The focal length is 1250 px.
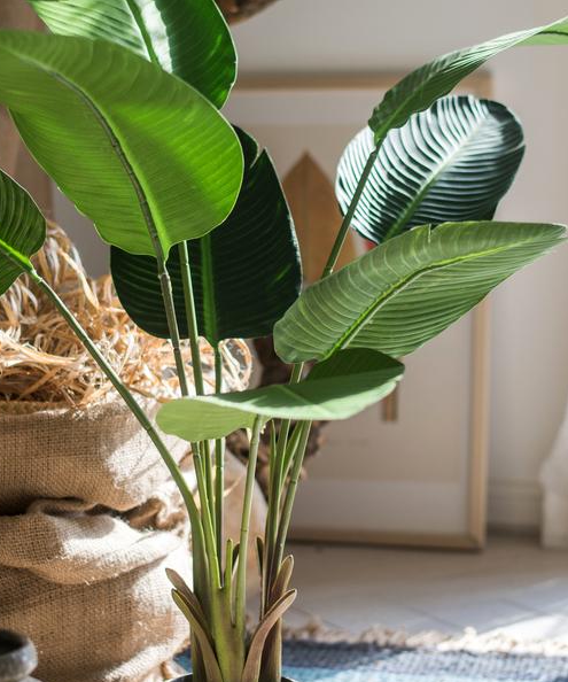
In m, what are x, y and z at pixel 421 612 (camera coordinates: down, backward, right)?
(0.49, -2.25, 0.25)

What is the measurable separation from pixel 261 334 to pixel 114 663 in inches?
18.6

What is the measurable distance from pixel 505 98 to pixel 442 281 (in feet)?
5.18

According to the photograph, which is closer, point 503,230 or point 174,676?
point 503,230

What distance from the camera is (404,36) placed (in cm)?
269

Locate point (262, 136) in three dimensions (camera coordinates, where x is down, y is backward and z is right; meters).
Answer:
(-0.45, -2.72, -0.05)

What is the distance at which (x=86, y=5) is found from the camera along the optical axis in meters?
1.22

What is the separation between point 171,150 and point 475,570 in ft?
5.33

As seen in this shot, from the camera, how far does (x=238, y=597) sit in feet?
4.52

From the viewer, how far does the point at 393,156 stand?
4.91 ft

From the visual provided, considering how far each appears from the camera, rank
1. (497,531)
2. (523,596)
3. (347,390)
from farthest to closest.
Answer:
1. (497,531)
2. (523,596)
3. (347,390)

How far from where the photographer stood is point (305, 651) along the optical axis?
2046 mm

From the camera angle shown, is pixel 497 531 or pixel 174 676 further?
pixel 497 531

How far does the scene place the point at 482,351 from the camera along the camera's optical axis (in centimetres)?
267

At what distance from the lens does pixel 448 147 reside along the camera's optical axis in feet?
4.93

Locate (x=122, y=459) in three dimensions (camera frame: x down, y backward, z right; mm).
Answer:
(146, -1529, -198)

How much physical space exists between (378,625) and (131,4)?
1.27 meters

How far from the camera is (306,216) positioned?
270cm

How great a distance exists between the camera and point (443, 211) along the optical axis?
4.76ft

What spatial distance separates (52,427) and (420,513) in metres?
1.38

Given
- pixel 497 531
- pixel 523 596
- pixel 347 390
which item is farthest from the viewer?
pixel 497 531

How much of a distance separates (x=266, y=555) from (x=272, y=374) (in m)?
1.04
